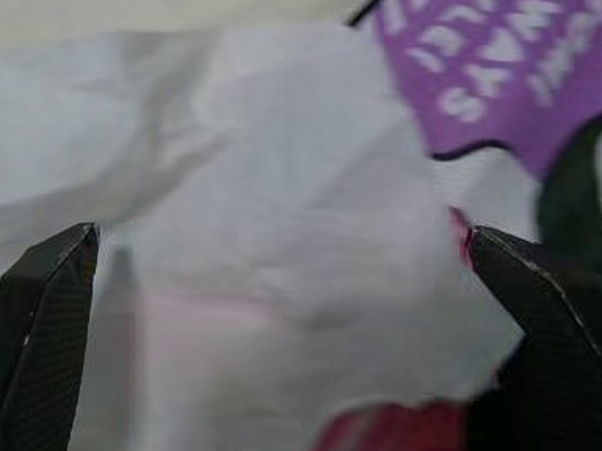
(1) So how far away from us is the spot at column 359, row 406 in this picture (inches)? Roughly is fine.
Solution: 4 in
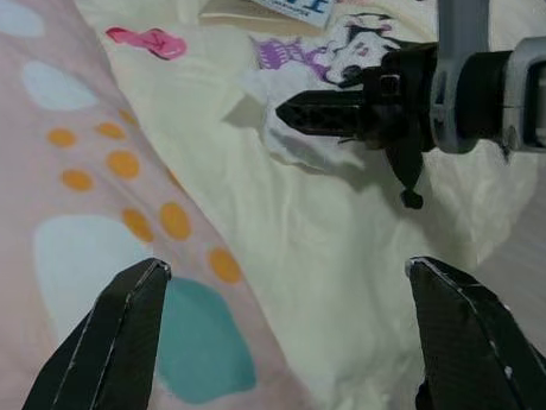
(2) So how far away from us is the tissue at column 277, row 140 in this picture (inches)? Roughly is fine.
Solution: 14 in
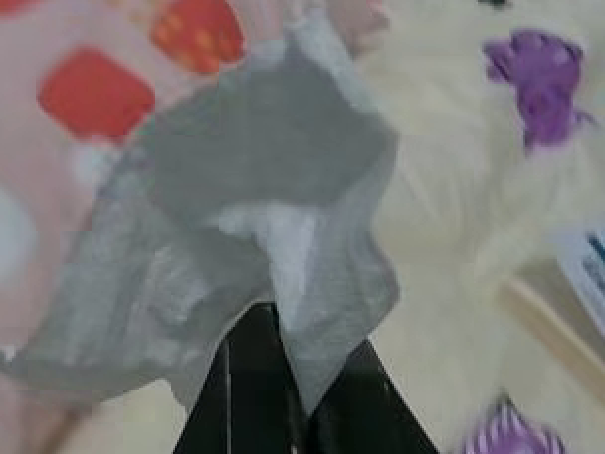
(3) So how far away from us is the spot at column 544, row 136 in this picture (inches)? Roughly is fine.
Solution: 23 in
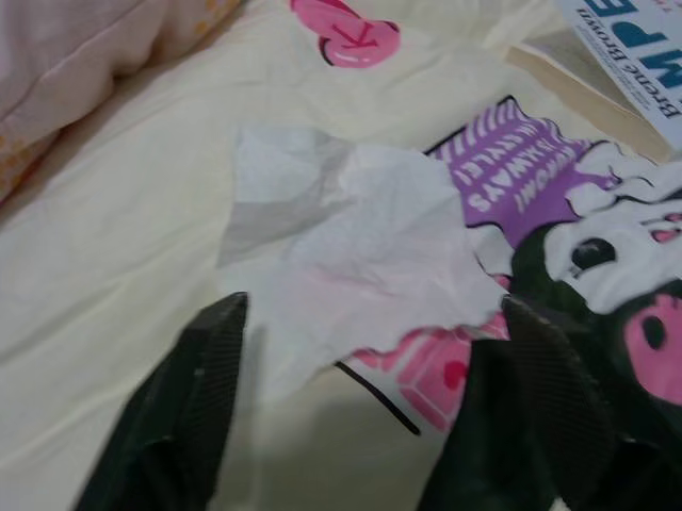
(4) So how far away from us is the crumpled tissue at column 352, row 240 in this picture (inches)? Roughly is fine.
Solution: 6 in
